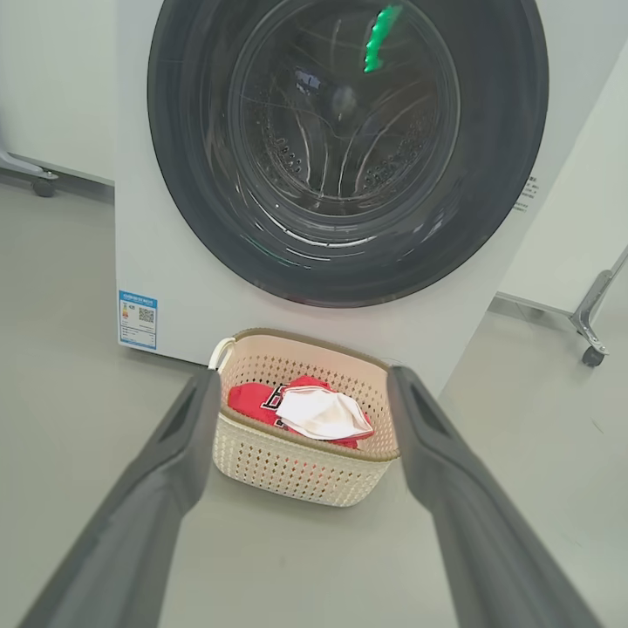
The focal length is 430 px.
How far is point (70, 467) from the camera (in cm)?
54.6
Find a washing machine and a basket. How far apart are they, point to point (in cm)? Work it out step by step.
Washing machine: pixel (348, 129), depth ≈ 54.6 cm
Basket: pixel (317, 472), depth ≈ 52.2 cm
Gap across the image ≈ 43.5 cm
Depth gap = 54.6 - 52.2 = 2.4 cm
Straight-line distance = √(gap across the image² + depth gap²) = √(43.5² + 2.4²) = 43.6 cm
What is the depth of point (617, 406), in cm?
102.9
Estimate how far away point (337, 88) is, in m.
0.52
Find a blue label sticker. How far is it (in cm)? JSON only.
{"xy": [139, 306], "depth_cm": 68.0}
